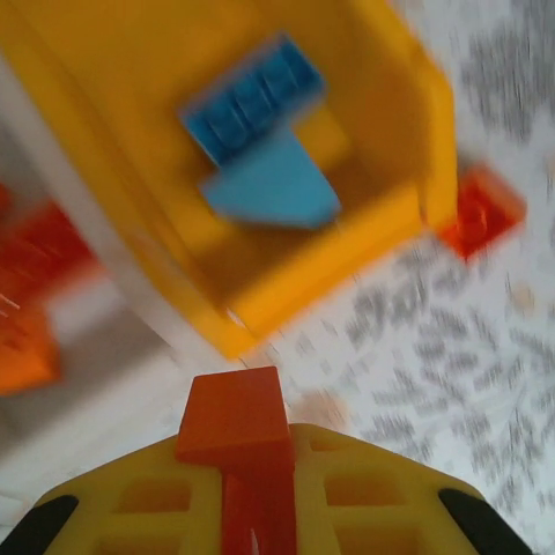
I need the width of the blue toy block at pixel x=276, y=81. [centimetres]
3.0
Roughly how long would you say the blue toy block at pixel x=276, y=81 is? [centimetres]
6.1
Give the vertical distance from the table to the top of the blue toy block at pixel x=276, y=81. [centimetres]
2.7
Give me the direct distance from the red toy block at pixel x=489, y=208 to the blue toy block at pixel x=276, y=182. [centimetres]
9.6
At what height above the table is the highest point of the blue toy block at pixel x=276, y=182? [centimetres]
3.4
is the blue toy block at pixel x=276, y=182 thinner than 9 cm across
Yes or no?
yes
